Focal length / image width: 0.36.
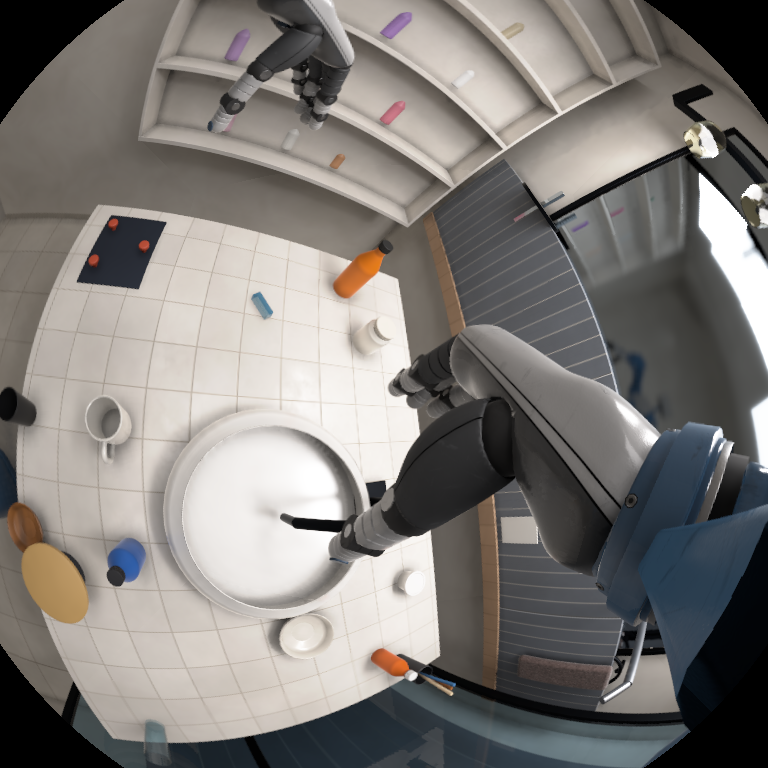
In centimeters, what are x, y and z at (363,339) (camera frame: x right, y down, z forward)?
(-5.4, -11.7, 72.5)

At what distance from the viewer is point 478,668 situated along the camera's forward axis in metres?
0.804

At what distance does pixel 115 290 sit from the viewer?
38.6 centimetres

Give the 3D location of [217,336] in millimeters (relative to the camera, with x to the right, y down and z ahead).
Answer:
(-365, -104, 532)

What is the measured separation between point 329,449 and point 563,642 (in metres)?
1.056

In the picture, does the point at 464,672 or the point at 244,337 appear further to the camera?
the point at 464,672

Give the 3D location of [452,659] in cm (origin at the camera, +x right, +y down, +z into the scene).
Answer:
(36.2, 145.4, 92.9)

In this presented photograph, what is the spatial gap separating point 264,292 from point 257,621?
0.766m

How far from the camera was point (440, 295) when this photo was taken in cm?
131.6

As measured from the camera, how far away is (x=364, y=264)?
2.197ft

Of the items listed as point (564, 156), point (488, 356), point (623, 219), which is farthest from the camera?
point (564, 156)

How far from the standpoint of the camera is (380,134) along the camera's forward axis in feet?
2.547

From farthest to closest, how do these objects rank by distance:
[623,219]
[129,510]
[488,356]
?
1. [623,219]
2. [129,510]
3. [488,356]

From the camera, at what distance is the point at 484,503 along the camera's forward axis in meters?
0.901

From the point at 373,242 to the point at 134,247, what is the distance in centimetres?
161.9

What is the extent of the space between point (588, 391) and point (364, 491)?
1.812 ft

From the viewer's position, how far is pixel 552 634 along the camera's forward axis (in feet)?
1.845

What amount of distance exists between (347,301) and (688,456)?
822 millimetres

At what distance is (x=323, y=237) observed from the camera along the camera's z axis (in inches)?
66.42

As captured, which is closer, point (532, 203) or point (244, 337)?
point (244, 337)

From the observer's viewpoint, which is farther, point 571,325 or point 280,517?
point 571,325

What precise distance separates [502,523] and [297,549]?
70.1 cm

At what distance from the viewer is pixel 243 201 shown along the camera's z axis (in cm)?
125.3
